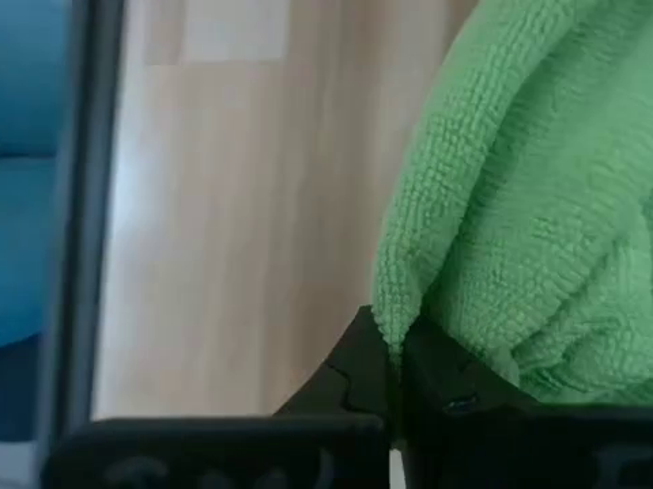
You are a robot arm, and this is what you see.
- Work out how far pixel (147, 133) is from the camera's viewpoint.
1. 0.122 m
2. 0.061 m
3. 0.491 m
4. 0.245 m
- 1
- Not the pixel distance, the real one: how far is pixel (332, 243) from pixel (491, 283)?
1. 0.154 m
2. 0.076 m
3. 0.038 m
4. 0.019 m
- 3
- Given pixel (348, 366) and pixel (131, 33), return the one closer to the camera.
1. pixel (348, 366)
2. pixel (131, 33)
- 1
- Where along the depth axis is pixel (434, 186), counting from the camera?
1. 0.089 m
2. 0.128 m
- 1
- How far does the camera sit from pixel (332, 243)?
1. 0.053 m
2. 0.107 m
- 2
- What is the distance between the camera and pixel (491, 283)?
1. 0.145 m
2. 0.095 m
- 2
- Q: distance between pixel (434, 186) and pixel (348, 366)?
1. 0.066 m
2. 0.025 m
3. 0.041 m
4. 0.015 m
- 3
